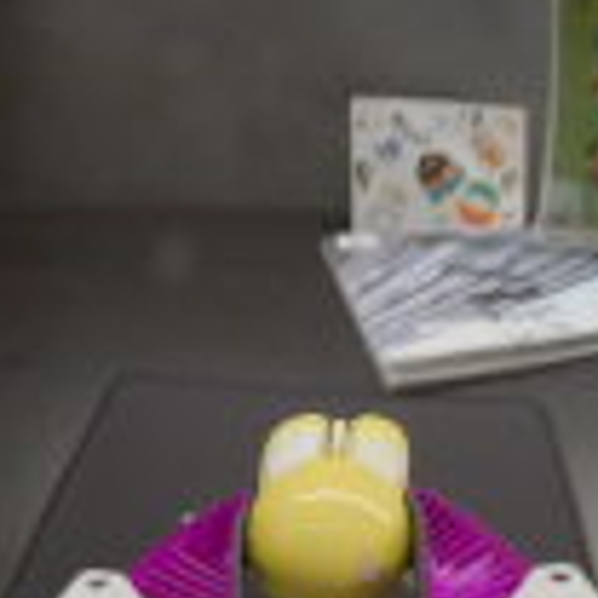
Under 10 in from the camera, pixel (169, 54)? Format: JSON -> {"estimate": false}
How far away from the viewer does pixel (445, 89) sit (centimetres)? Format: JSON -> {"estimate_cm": 53.2}
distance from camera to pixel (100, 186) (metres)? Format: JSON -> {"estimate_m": 0.656}
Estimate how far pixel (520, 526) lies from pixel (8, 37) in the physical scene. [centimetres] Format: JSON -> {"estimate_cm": 80.0}
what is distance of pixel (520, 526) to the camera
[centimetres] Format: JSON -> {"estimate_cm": 23.6}
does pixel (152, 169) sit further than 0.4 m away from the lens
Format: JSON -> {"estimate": true}
